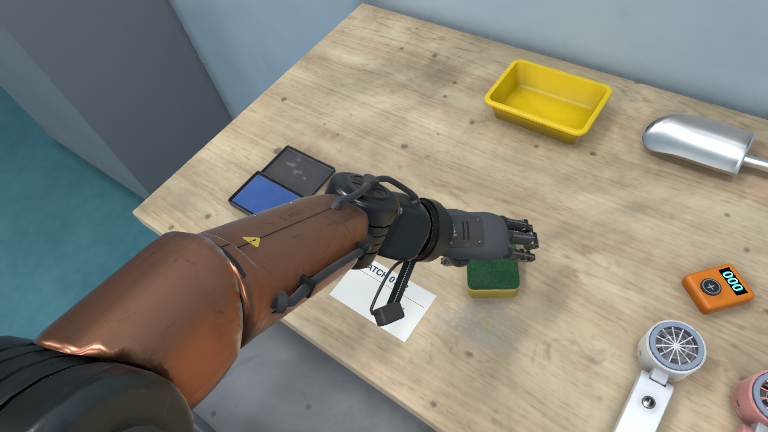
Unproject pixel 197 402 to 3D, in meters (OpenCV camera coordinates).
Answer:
(-0.090, 0.090, 0.240)

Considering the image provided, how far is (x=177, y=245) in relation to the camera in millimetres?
253

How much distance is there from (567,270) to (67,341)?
1.925ft

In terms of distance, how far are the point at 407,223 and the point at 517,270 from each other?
23.1 cm

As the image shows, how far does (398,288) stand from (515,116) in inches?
16.63

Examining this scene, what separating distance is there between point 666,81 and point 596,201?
267mm

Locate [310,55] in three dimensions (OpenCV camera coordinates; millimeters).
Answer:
(-149, -325, 1003)

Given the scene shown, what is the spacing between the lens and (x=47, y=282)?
1908 millimetres

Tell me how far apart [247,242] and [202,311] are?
0.066 meters

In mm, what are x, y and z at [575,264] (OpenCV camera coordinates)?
(255, 64, 659)

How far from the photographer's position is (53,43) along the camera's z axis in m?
1.396

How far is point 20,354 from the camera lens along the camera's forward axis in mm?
197

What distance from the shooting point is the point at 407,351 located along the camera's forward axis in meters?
0.624

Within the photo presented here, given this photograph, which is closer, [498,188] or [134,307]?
[134,307]

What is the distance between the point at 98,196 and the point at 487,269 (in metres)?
2.032

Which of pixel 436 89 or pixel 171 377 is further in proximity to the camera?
pixel 436 89

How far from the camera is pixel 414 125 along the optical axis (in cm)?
84.9

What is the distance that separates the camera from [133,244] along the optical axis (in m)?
1.955

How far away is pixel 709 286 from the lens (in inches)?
23.25

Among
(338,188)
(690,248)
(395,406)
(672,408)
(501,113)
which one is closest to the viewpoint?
(338,188)

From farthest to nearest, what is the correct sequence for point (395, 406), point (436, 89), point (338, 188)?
1. point (436, 89)
2. point (395, 406)
3. point (338, 188)

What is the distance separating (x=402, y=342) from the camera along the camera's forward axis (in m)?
0.632
